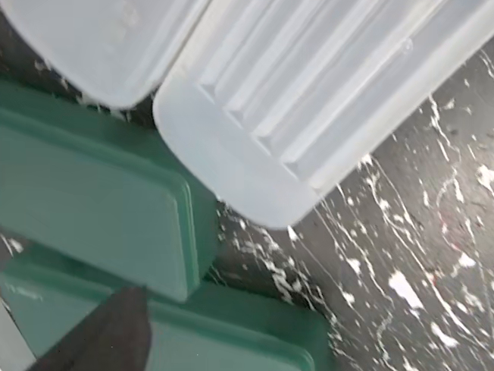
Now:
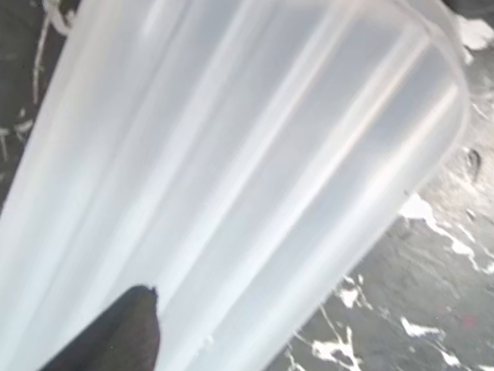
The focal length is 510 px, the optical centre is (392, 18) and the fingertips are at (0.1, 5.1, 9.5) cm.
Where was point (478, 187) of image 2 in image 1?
out of view
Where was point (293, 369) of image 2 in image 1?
[450, 183]
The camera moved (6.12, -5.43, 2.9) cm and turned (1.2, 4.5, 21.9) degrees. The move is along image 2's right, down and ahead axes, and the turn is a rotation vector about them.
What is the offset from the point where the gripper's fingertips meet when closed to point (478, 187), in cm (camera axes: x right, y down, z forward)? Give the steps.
Same point in image 1: out of view, so can't triangulate
Estimated depth ≈ 13.2 cm
Right of the camera ≈ 2.2 cm
Down from the camera ≈ 4.1 cm
Offset = (right, down, depth) − fingertips = (2.2, 4.1, 13.2) − (0.1, 5.1, 9.5) = (2.1, -1.0, 3.7) cm
Between the fingers? no
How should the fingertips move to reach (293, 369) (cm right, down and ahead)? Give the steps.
Same point in image 1: (450, 183)
Lens distortion: small
Corrected for the turn = (450, 183) rotated by (-1.2, -4.5, -21.9) degrees = (470, 167)
Disparity in y = 167 − 369 = -202 px
Pixels from centre = 167 − 18 = 149 px
Depth = (focal length × move down − pixels from centre × move ahead) ÷ disparity = (510 × (-5.43) − 149 × 2.9) ÷ (-202) = (-2769.3 − 432.1) ÷ (-202) = -3201.4 ÷ (-202) = 15.8 cm
Right of the camera ≈ -3.1 cm
Down from the camera ≈ 10.1 cm
Offset = (right, down, depth) − fingertips = (-3.1, 10.1, 15.8) − (0.1, 5.1, 9.5) = (-3.2, 5.0, 6.3) cm
Between the fingers? no
